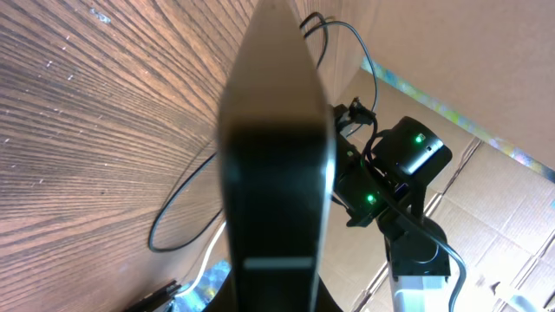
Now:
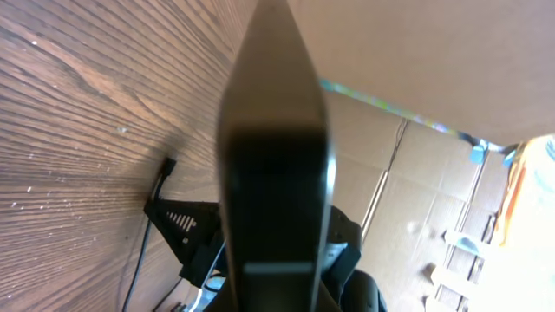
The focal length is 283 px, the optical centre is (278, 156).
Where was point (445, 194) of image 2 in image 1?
[508, 238]
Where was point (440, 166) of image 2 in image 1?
[509, 204]
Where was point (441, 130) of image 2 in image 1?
[522, 162]
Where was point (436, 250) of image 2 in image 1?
[481, 300]
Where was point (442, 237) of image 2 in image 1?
[492, 288]
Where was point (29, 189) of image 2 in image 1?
out of view
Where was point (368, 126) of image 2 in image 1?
hidden
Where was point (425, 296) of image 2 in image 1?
out of view
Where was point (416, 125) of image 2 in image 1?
[491, 149]
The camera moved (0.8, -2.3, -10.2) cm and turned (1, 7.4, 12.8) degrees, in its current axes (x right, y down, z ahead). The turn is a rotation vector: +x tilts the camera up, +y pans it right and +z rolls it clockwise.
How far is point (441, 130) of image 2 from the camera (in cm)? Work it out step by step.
Match in image 1: (522, 162)
Lens distortion: small
With the camera's turn undone = (522, 162) rotated by (-1, -7.4, -12.8) degrees = (461, 121)
Parallax in x = 461 - 441 = 20 px
Pixels from centre = 461 - 278 = 183 px
Depth = (focal length * move right - pixels from centre * move ahead) / parallax = (283 * 0.8 - 183 * (-10.2)) / 20 = (226.4 - (-1866.6)) / 20 = 2093 / 20 = 104.7 cm
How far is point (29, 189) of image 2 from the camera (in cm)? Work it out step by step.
Match in image 1: out of view, so can't triangulate
Depth: about 17.1 cm
